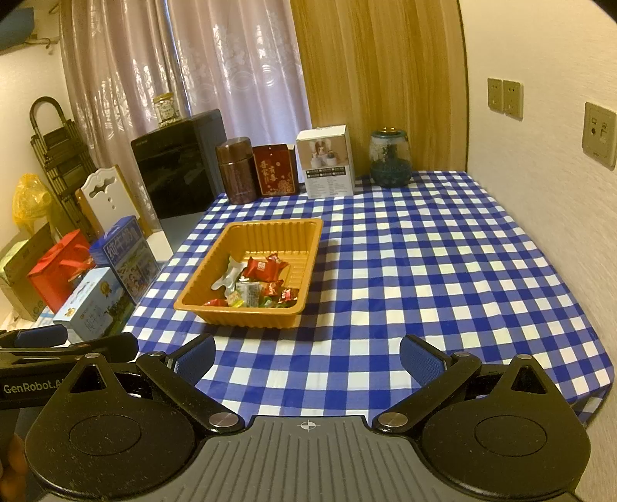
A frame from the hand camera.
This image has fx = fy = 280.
**Looking at this photo, what's the depth of pixel (461, 335)? Roughly is fine.**
The distance between the lens and pixel (461, 335) is 38 centimeters.

**Estimate depth: pixel (211, 67). Roughly is fine.**
The distance from the camera to pixel (211, 67) comes out to 140 centimeters.

**Camera-wise, pixel (334, 380) or pixel (120, 82), which is closer?**
Of pixel (334, 380) and pixel (120, 82), the lower depth value goes to pixel (334, 380).

**Between pixel (257, 80) and pixel (169, 209), which is nearer the lens?**
Looking at pixel (169, 209) and pixel (257, 80), the camera sits closer to pixel (169, 209).

**how far away is pixel (386, 357) from the camera in this shot
Roughly is fine.**
The depth at pixel (386, 357) is 38 centimeters.

**dist pixel (257, 80) to pixel (211, 67)? Roughly is fine.**
In the real scene, pixel (257, 80) and pixel (211, 67) are separated by 32 centimeters, point to point.

